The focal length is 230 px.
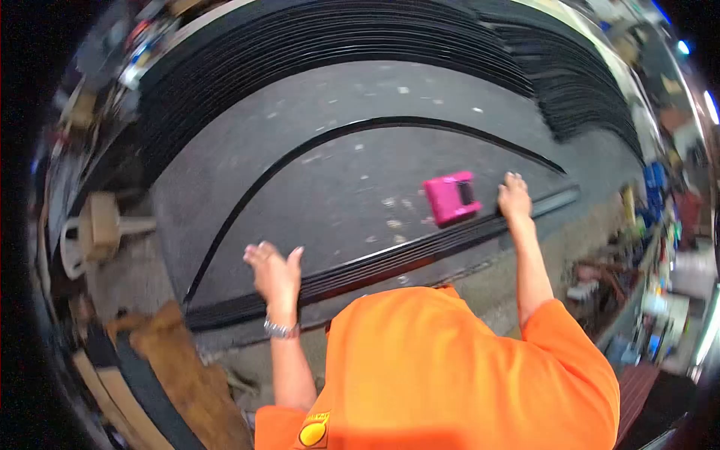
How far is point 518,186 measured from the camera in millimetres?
502

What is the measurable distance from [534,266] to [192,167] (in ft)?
2.584

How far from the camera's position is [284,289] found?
0.372 meters

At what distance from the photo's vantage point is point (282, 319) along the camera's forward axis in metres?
0.348

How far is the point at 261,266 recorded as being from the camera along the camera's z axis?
1.284 feet

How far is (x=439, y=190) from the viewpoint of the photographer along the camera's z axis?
1.572 ft

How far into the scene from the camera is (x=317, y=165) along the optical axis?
0.477 meters

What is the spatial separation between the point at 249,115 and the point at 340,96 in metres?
0.222

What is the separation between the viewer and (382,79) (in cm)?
48.2

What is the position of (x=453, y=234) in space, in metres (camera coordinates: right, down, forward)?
(0.167, 0.005, 0.514)

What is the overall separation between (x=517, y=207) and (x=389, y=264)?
31.6 cm

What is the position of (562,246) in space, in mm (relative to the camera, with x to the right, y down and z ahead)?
(1543, 125, 1524)

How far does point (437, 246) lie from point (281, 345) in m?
0.379

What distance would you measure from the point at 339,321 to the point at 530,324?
365 mm

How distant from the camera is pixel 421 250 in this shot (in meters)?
0.505

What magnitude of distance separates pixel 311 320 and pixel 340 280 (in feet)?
0.365

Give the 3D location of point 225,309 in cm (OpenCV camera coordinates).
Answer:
(-35.4, 17.6, 41.8)

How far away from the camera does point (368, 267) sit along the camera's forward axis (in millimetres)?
490
